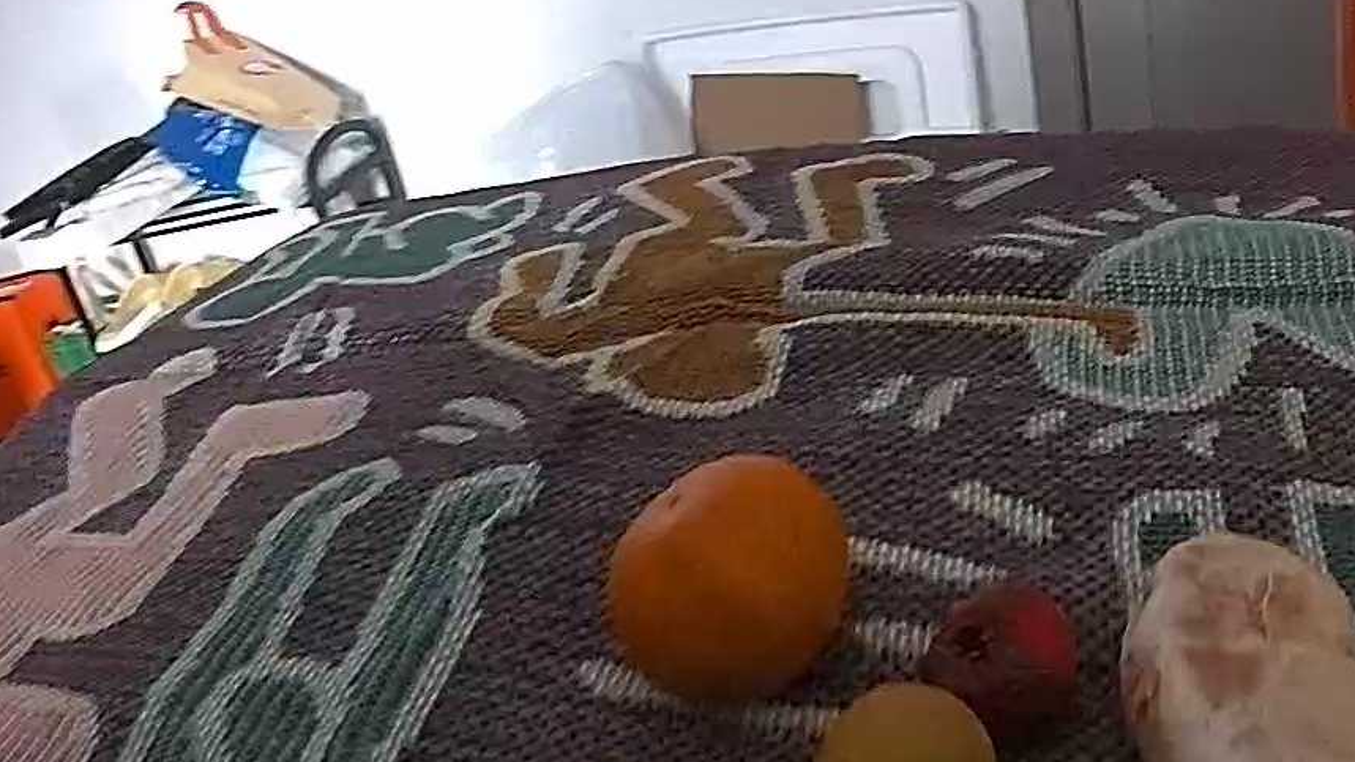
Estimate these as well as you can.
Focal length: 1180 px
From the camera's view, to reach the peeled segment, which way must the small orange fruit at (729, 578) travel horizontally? right
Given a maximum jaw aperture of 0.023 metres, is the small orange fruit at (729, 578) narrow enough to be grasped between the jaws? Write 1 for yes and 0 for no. 0
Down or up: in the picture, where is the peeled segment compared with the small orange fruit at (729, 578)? down
